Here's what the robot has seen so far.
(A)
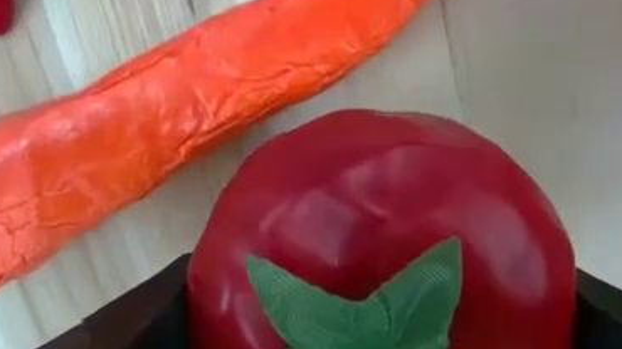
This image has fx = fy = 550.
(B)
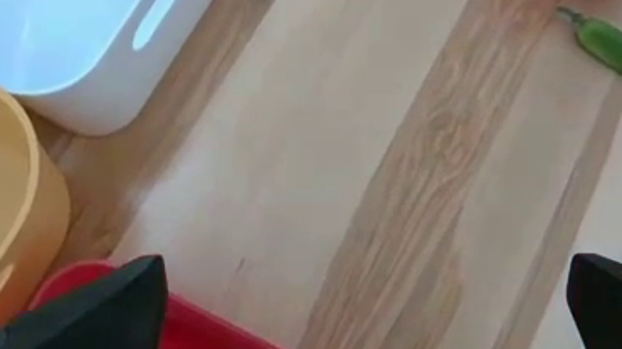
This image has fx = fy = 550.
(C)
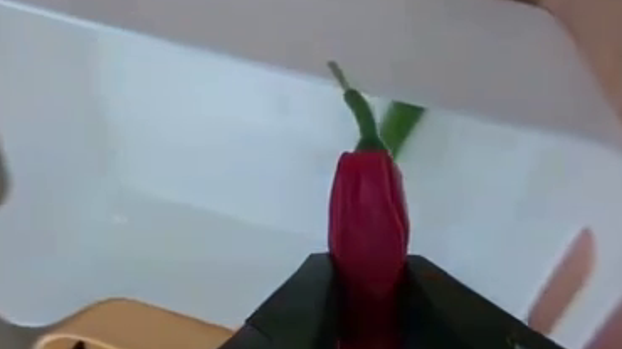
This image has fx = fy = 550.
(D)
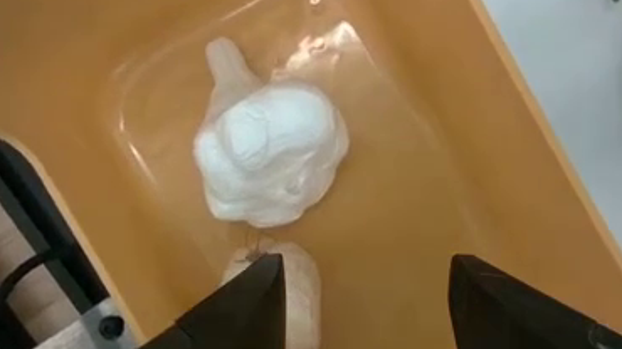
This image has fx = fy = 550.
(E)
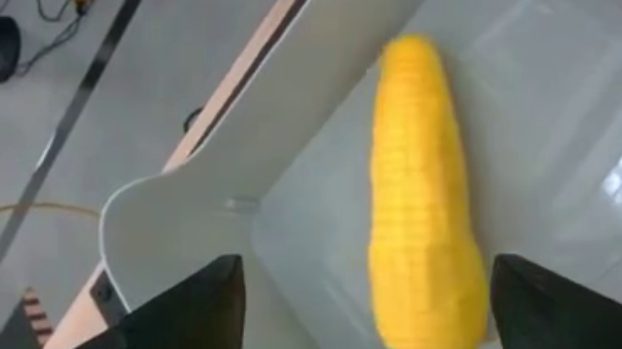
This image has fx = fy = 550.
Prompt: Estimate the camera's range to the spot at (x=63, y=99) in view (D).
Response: 20.0cm from the camera.

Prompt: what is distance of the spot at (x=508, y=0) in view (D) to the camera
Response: Its depth is about 21.9cm.

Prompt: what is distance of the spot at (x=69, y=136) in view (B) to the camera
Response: Its depth is about 25.7cm.

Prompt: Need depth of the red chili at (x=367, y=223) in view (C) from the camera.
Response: It's 9.6cm away.

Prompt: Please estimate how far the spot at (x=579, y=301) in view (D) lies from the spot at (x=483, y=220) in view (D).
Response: roughly 5.5cm

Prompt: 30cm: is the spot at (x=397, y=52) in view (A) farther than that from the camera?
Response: No

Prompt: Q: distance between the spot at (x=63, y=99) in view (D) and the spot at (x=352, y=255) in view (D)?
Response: That's roughly 12.6cm.

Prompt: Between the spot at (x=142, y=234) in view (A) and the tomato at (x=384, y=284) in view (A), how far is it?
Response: The distance is about 8.5cm.

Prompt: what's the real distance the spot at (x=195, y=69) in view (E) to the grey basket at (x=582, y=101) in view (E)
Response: 143.3cm

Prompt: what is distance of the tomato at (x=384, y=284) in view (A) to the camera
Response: Its depth is about 6.9cm.

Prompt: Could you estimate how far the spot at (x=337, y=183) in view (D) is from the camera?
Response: Looks like 22.3cm.

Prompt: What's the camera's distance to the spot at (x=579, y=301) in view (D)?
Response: About 17.0cm from the camera.

